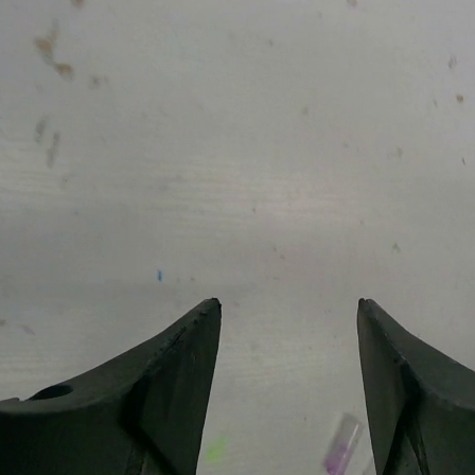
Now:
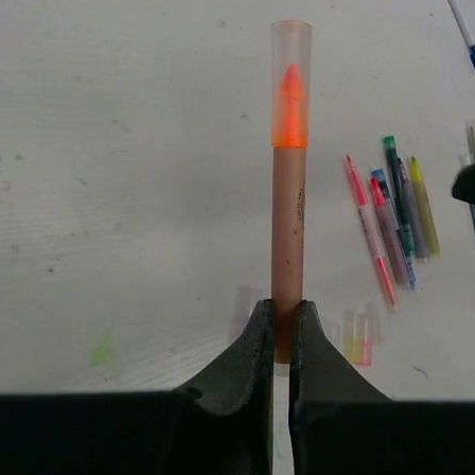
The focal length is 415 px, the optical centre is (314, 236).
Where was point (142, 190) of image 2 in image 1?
[282, 314]
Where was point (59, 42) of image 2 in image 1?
[248, 178]
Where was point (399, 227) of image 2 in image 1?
out of view
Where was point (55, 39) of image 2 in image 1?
[245, 175]
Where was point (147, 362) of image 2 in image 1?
[247, 466]
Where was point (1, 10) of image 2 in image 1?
[211, 151]
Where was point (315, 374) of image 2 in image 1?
on the gripper
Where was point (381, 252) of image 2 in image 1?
out of view
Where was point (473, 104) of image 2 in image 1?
out of view
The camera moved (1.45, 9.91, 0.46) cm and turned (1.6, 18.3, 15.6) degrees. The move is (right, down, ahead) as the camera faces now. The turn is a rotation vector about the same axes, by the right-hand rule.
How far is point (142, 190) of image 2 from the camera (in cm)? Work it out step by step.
Match in image 1: (282, 314)
Lens distortion: small
With the camera's turn undone = (282, 314) rotated by (-1.6, -18.3, -15.6) degrees = (168, 357)
Parallax in y = 357 - 190 = 167 px
Pixels from centre = 357 - 236 = 121 px
Depth = (focal length · move down - pixels from centre · move ahead) / parallax = (415 · 9.91 - 121 · 0.46) / 167 = (4112.65 - 55.66) / 167 = 4056.99 / 167 = 24.3 cm
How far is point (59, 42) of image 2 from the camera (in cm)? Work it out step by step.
Match in image 1: (248, 178)
Lens distortion: small
With the camera's turn undone = (248, 178) rotated by (-1.6, -18.3, -15.6) degrees = (88, 225)
Parallax in y = 225 - 42 = 183 px
Pixels from centre = 225 - 236 = -11 px
Depth = (focal length · move down - pixels from centre · move ahead) / parallax = (415 · 9.91 - (-11) · 0.46) / 183 = (4112.65 - (-5.06)) / 183 = 4117.71 / 183 = 22.5 cm
